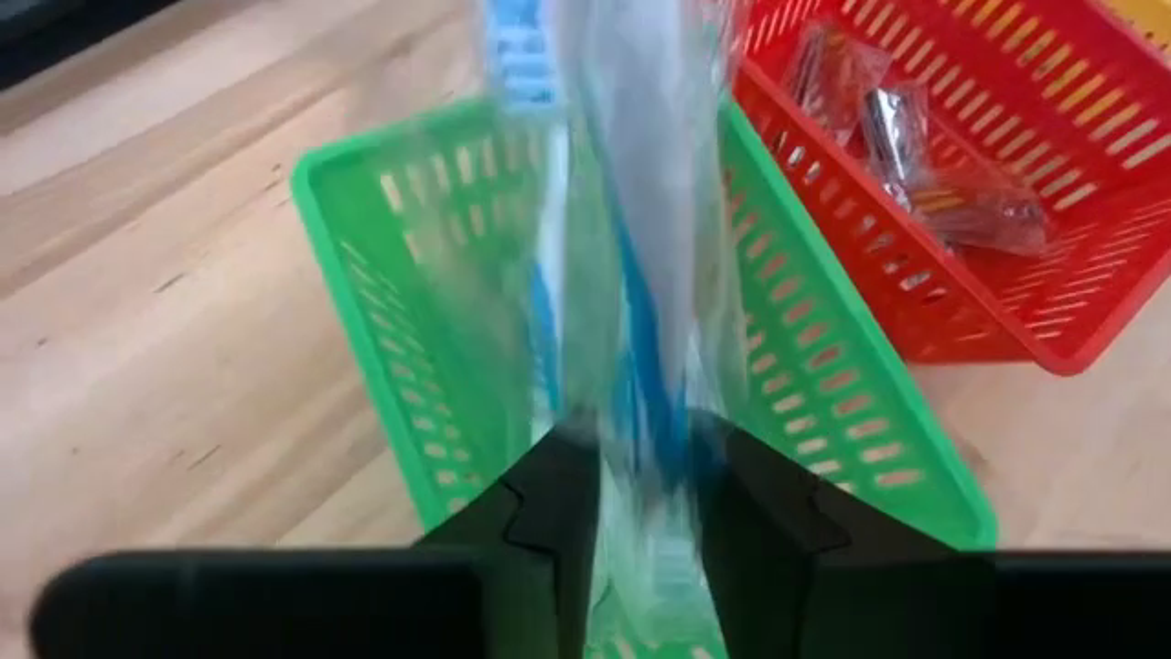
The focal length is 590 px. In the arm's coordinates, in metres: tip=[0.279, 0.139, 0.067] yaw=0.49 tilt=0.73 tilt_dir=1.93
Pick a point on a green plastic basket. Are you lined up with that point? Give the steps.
Green plastic basket: pixel (430, 346)
Spot straight below the gripper: (596, 488)
Gap right in the image: about -0.051 m
Gap up in the image: about 0.038 m
Image right, in the arm's axes = (cos(yaw), sin(yaw)) = (cos(0.49), sin(0.49)) = (0.882, 0.471)
Image up, in the arm's axes = (-sin(yaw), cos(yaw)) = (-0.471, 0.882)
Move = gap right * image right + gap up * image up = -0.051 * (0.882, 0.471) + 0.038 * (-0.471, 0.882) = (-0.063, 0.009) m
Goal = tip + move = (0.279, 0.139) + (-0.063, 0.009) = (0.216, 0.148) m
Distance to move = sqrt((-0.063)^2 + 0.009^2) = 0.064 m
Lined up (within 0.02 m)? 0.064 >= 0.02, so no
